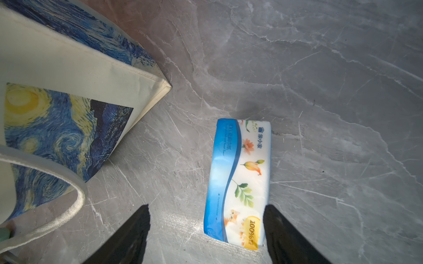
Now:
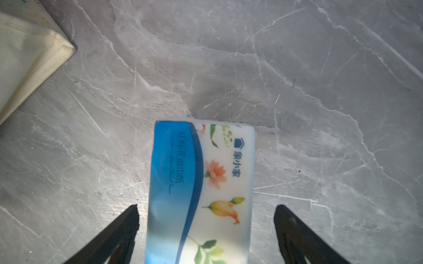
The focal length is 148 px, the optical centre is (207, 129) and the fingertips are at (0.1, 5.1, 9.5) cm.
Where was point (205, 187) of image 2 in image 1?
[242, 153]
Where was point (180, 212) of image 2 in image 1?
[228, 166]
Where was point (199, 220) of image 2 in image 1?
[238, 171]
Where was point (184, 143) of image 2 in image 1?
[232, 129]
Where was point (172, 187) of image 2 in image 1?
[224, 151]
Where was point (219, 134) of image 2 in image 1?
[250, 125]
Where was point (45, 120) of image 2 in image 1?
[151, 126]
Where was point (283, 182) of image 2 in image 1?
[308, 179]
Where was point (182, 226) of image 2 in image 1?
[229, 173]
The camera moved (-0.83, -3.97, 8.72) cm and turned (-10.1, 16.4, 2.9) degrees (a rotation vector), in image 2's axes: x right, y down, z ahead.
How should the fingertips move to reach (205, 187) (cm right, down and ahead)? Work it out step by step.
Match in image 1: (242, 153)
Lens distortion: small
Corrected for the turn = (242, 153) rotated by (10.1, -16.4, -2.9) degrees = (199, 126)
Shift in y = 126 - 187 = -61 px
Pixels from centre = 126 - 129 = -3 px
Depth = (focal length * move down - pixels from centre * move ahead) / shift = (148 * (-3.97) - (-3) * 8.72) / (-61) = (-587.56 - (-26.16)) / (-61) = -561.4 / (-61) = 9.2 cm
Right of the camera ~ -0.1 cm
Down from the camera ~ 3.4 cm
Offset = (right, down, depth) - fingertips = (-0.1, 3.4, 9.2) - (0.1, 5.1, 9.5) = (-0.2, -1.7, -0.3) cm
Between the fingers? maybe
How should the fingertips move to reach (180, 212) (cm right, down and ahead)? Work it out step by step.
Match in image 1: (228, 166)
Lens distortion: small
Corrected for the turn = (228, 166) rotated by (10.1, -16.4, -2.9) degrees = (186, 139)
Shift in y = 139 - 212 = -73 px
Pixels from centre = 139 - 129 = 10 px
Depth = (focal length * move down - pixels from centre * move ahead) / shift = (148 * (-3.97) - 10 * 8.72) / (-73) = (-587.56 - 87.2) / (-73) = -674.76 / (-73) = 9.2 cm
Right of the camera ~ -1.6 cm
Down from the camera ~ 4.9 cm
Offset = (right, down, depth) - fingertips = (-1.6, 4.9, 9.2) - (0.1, 5.1, 9.5) = (-1.7, -0.2, -0.3) cm
Between the fingers? yes
